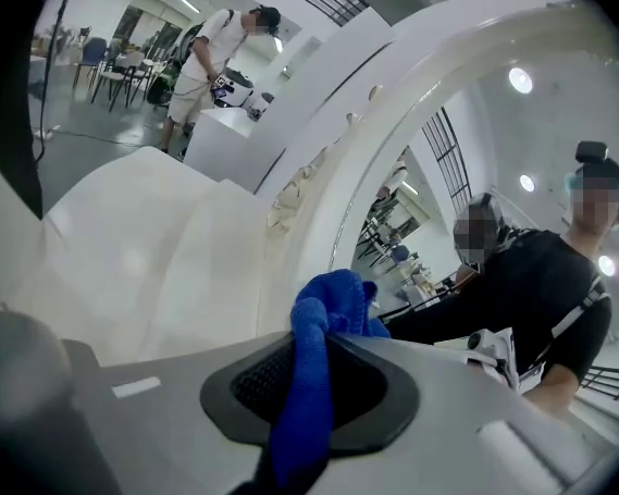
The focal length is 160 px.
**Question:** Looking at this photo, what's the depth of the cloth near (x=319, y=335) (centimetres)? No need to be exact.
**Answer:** Roughly 9 centimetres.

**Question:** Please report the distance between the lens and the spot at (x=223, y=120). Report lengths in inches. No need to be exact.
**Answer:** The depth is 35 inches.

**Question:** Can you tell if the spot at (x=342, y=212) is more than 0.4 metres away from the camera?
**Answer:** no

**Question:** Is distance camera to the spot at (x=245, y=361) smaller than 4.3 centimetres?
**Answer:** no

